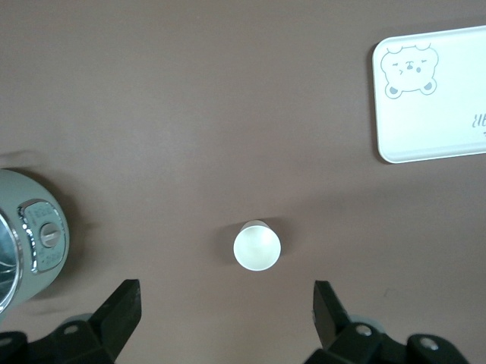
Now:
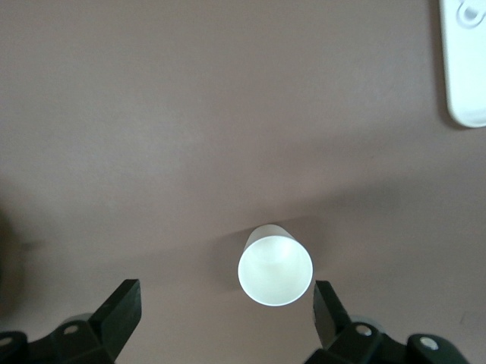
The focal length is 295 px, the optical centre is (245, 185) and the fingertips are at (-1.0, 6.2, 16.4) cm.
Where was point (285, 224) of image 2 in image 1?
[267, 221]
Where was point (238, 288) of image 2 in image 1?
[233, 262]
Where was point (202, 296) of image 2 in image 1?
[207, 267]
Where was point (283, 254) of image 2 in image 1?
[264, 241]
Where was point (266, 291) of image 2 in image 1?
[251, 262]
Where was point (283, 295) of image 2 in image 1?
[261, 265]
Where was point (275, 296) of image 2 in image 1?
[256, 266]
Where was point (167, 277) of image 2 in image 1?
[183, 253]
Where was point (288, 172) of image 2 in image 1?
[271, 185]
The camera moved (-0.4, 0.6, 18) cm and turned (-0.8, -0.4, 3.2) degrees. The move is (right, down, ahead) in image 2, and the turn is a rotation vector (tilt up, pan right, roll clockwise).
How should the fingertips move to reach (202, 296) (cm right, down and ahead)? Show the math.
Same point in image 1: (207, 267)
Lens distortion: small
Without the rotation = (207, 267) rotated by (0.8, 0.4, -3.2) degrees = (214, 264)
Disparity in y = 264 − 296 = -32 px
Pixels from centre = 264 − 185 = 79 px
Depth = (focal length × move down − pixels from centre × move ahead) ÷ disparity = (295 × 0.6 − 79 × 18) ÷ (-32) = (177 − 1422) ÷ (-32) = -1245 ÷ (-32) = 38.9 cm
Right of the camera = (x − centre x) × depth ÷ focal length = (202 − 245) × 38.9 ÷ 295 = -5.7 cm
Down from the camera = (y − centre y) × depth ÷ focal length = (296 − 185) × 38.9 ÷ 295 = 14.6 cm
From the fingertips = (right, down, depth) − fingertips = (-5.7, 14.6, 38.9) − (-1.0, 6.2, 16.4) = (-4.7, 8.4, 22.5) cm
Between the fingers? no
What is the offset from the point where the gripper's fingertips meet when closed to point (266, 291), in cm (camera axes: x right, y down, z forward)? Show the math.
Same point in image 1: (251, 262)
Lens distortion: small
Without the rotation = (251, 262) rotated by (0.8, 0.4, -3.2) degrees = (257, 257)
Disparity in y = 257 − 291 = -34 px
Pixels from centre = 257 − 185 = 72 px
Depth = (focal length × move down − pixels from centre × move ahead) ÷ disparity = (295 × 0.6 − 72 × 18) ÷ (-34) = (177 − 1296) ÷ (-34) = -1119 ÷ (-34) = 32.9 cm
Right of the camera = (x − centre x) × depth ÷ focal length = (266 − 245) × 32.9 ÷ 295 = 2.3 cm
Down from the camera = (y − centre y) × depth ÷ focal length = (291 − 185) × 32.9 ÷ 295 = 11.8 cm
From the fingertips = (right, down, depth) − fingertips = (2.3, 11.8, 32.9) − (-1.0, 6.2, 16.4) = (3.3, 5.6, 16.5) cm
Between the fingers? no
